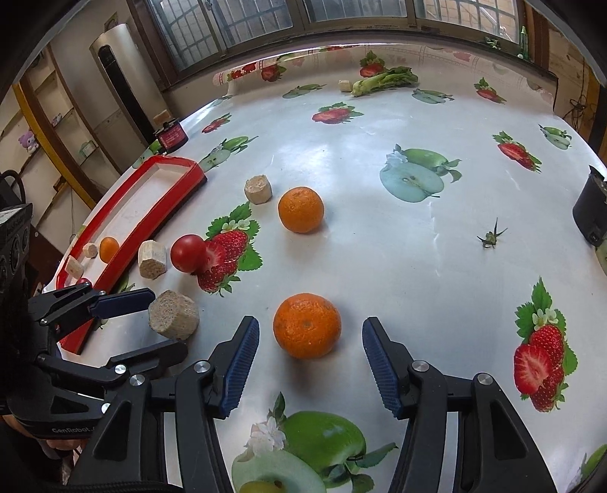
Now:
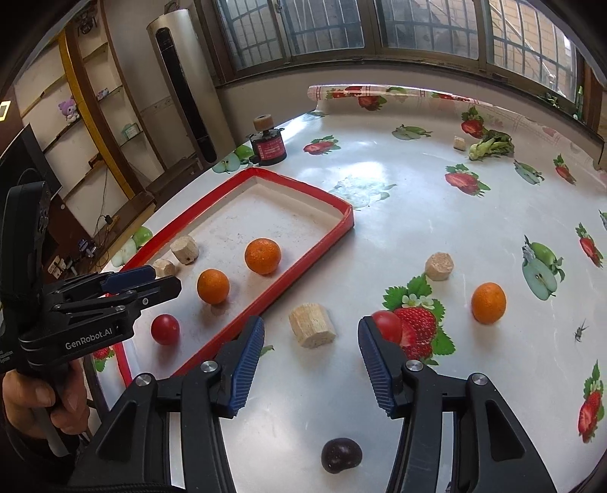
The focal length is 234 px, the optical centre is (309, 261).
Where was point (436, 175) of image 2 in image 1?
[306, 117]
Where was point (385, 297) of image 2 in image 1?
[209, 227]
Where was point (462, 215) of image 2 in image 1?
[314, 142]
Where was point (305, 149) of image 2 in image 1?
[204, 130]
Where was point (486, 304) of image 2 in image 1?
[287, 208]
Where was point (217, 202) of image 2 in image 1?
[128, 191]
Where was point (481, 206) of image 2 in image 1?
[343, 130]
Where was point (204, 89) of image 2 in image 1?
[149, 95]
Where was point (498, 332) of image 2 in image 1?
[323, 241]
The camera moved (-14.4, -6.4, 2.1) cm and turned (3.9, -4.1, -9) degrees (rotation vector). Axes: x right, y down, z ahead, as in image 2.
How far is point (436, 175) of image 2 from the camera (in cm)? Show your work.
In image 1: (306, 117)
Lens distortion: too large to triangulate
Depth: about 29.8 cm
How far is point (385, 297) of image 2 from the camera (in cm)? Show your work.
In image 1: (209, 227)
Lens distortion: too large to triangulate
Depth: about 20.0 cm
